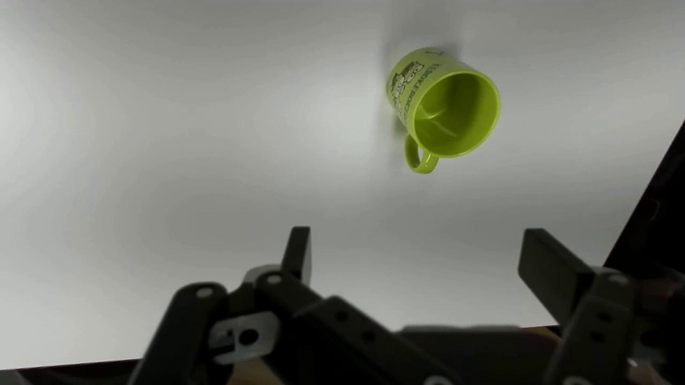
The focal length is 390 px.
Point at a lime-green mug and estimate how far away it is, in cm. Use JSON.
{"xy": [443, 97], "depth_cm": 44.3}
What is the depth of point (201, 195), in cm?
47.7
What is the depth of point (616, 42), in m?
0.457
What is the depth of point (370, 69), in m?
0.425
